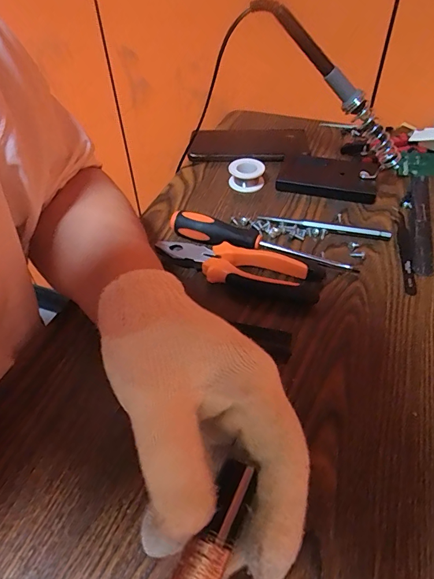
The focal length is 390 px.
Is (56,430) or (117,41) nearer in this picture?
(56,430)

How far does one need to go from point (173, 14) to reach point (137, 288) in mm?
509

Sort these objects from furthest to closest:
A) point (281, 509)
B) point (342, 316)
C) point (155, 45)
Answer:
point (155, 45), point (342, 316), point (281, 509)

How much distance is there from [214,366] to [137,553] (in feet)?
0.41

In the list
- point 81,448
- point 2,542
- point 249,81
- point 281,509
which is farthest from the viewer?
point 249,81

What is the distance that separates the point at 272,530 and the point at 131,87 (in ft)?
2.37

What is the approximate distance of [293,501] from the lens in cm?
16.9

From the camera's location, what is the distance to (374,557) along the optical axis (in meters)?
0.22

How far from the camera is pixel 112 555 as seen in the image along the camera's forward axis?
23.0 centimetres

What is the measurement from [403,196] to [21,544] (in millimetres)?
456

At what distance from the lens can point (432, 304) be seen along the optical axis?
0.34 m

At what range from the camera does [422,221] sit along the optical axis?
0.41 metres

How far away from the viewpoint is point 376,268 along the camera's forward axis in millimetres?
369

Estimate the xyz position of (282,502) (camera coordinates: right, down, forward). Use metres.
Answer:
(0.028, 0.090, 0.169)

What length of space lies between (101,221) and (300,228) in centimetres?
20.1

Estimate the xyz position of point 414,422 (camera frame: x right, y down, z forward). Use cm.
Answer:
(13.6, 9.1, 26.8)

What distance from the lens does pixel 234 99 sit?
609 millimetres

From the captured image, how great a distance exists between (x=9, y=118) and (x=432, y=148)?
0.46 meters

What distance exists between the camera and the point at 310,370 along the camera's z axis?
0.30m

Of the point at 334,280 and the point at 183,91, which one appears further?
the point at 183,91

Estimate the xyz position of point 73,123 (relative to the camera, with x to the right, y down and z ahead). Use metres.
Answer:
(-0.133, -0.155, 0.369)

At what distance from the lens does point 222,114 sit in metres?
0.65

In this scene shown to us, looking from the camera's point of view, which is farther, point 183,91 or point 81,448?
point 183,91
